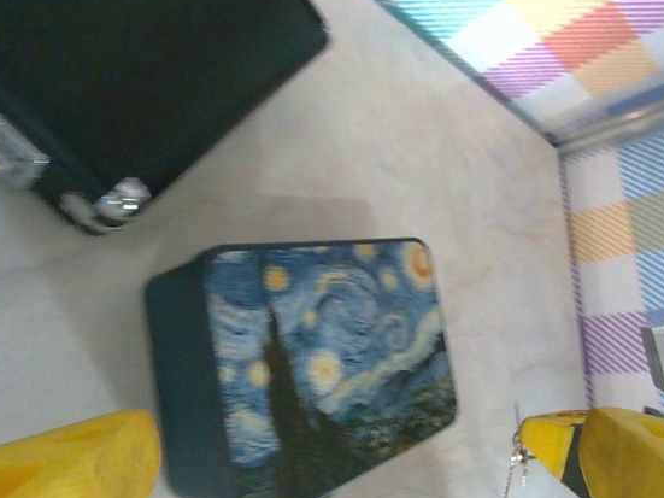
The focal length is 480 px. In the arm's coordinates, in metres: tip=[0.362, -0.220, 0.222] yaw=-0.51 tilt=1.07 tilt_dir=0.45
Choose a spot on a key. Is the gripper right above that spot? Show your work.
Key: pixel (515, 453)
Going straight down, the gripper lands at: (59, 430)
Gap right in the image ≈ 0.245 m
Gap up in the image ≈ -0.016 m
Image right, in the arm's axes = (cos(yaw), sin(yaw)) = (cos(-0.51), sin(-0.51)) = (0.873, -0.488)
Image up, in the arm's axes = (-sin(yaw), cos(yaw)) = (0.488, 0.873)
Move = gap right × image right + gap up × image up = 0.245 × (0.873, -0.488) + (-0.016) × (0.488, 0.873) = (0.206, -0.134) m
Target = tip + move = (0.362, -0.220) + (0.206, -0.134) = (0.568, -0.354) m
Distance to move = √(0.206² + (-0.134)²) = 0.246 m
Lined up (within 0.02 m)? 0.246 ≥ 0.02, so no
